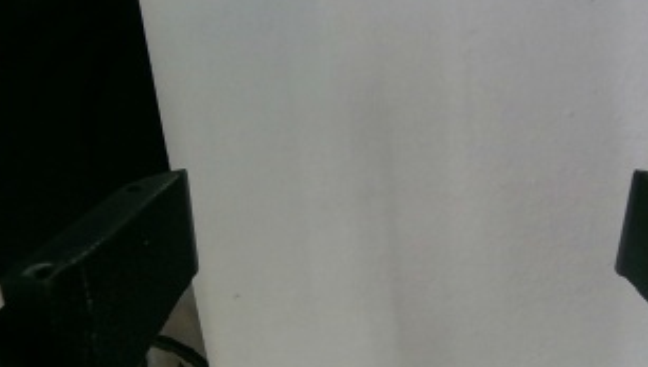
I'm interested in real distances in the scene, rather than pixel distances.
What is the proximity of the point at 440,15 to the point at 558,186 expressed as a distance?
87 mm

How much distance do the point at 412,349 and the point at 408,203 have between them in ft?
0.216

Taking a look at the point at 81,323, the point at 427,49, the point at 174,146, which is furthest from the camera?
the point at 174,146

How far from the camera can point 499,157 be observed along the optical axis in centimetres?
18.6

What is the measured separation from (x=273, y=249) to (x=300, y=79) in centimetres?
7.5

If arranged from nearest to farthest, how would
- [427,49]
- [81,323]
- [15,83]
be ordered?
[81,323] → [427,49] → [15,83]

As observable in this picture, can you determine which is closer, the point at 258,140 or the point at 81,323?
the point at 81,323

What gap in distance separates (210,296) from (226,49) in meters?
0.110

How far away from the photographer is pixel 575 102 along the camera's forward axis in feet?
0.586

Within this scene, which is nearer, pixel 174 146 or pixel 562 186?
pixel 562 186

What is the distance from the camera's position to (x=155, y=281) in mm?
83

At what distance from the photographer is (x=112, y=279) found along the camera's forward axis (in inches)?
2.82

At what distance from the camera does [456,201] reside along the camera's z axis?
0.192 meters

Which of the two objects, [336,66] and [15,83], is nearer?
[336,66]

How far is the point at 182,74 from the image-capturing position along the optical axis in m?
0.200

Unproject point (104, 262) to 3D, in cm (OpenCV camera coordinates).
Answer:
(-3.2, 1.1, 7.0)

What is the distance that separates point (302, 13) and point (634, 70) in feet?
0.451

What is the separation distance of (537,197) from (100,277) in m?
0.169

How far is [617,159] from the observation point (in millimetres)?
179

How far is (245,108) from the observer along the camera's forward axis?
0.651 ft

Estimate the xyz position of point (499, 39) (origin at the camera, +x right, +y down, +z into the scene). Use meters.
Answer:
(0.072, -0.059, 0.179)

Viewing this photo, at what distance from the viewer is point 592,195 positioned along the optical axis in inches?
7.21

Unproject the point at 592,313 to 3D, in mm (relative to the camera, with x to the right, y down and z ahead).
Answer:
(116, 56, 191)
